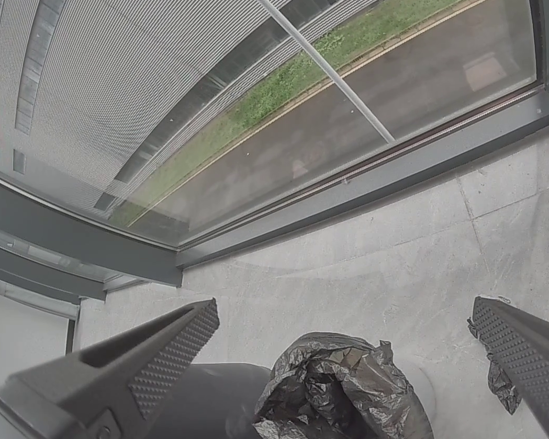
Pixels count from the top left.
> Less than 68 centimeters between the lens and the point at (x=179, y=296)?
No.
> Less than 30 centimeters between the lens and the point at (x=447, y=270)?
No.
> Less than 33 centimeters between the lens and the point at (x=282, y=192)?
No.
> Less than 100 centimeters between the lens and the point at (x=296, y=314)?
Yes.
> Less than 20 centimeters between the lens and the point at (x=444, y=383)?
No.
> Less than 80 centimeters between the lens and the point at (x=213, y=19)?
Yes.
